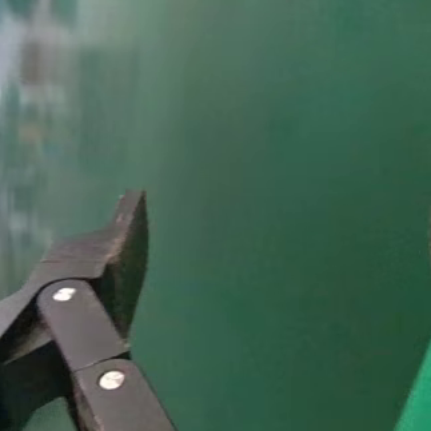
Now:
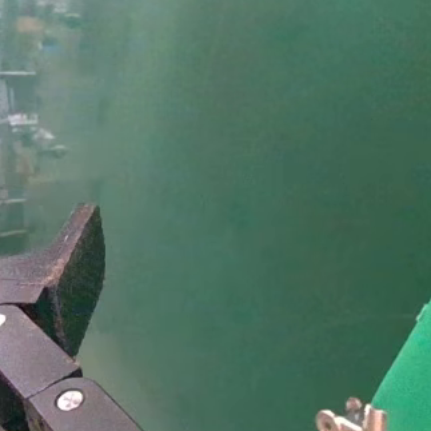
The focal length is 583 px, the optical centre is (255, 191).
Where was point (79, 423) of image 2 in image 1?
on the gripper
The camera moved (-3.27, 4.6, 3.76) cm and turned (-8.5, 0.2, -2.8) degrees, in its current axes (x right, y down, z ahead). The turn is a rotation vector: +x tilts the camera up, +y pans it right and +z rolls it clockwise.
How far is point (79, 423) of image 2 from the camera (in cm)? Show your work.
Match in image 1: it moves with the camera, so can't triangulate
Depth by eye ≈ 8.2 cm
